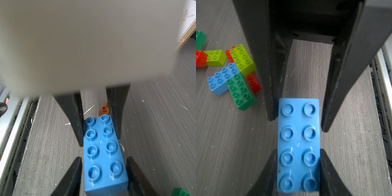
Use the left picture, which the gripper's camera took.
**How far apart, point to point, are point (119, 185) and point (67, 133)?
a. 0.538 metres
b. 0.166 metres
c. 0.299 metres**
b

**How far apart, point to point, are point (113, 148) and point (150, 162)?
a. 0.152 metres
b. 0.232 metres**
a

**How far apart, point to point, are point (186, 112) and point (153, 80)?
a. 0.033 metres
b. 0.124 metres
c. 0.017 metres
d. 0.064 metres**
b

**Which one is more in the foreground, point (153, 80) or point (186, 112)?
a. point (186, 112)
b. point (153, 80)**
a

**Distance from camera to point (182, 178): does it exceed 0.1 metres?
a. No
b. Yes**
b

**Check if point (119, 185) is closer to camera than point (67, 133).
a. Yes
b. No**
a

